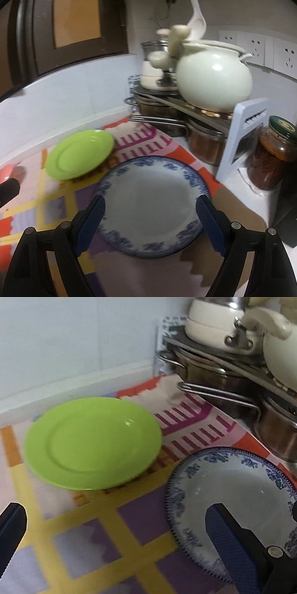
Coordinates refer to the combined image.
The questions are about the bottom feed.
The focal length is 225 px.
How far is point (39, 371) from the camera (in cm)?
37.7
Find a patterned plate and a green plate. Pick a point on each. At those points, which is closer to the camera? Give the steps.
Patterned plate: pixel (235, 497), depth ≈ 26.9 cm
Green plate: pixel (92, 442), depth ≈ 35.6 cm
Compare the depths: 26.9 < 35.6
Answer: patterned plate
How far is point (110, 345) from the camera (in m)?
0.420
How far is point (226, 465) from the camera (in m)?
0.307
